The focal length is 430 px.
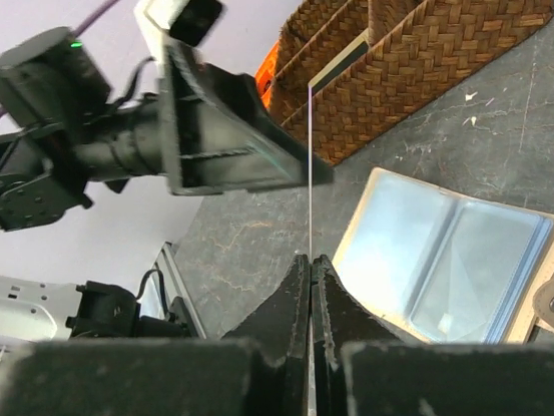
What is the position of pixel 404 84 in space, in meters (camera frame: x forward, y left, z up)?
(0.350, -0.105, 0.102)

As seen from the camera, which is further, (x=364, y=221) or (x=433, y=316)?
(x=364, y=221)

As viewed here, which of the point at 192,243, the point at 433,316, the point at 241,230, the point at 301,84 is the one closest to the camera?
the point at 433,316

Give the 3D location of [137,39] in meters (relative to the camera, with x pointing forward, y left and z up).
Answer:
(0.758, 0.233, 0.285)

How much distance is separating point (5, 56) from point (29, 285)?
0.927ft

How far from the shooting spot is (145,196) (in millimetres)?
840

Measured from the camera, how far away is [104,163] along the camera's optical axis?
35.1 cm

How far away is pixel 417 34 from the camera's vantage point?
312 millimetres

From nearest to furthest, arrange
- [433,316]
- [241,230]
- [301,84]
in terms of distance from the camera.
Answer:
1. [433,316]
2. [301,84]
3. [241,230]

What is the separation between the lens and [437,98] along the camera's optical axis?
0.361 metres

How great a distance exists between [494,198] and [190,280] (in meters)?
0.503

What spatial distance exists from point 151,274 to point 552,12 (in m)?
0.757

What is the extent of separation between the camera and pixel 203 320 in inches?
23.11

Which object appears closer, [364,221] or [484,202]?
[484,202]

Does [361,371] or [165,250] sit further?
[165,250]

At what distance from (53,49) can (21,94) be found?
0.137 feet

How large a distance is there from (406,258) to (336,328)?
24.7 centimetres

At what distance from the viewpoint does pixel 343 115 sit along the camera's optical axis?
39.3 cm

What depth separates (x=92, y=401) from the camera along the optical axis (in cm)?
3.2

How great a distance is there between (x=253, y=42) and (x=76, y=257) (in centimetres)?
51.4

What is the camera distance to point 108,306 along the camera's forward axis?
0.532m

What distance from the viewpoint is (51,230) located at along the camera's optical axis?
2.617ft

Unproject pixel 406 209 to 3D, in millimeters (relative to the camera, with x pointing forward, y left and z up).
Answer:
(333, -102, -1)
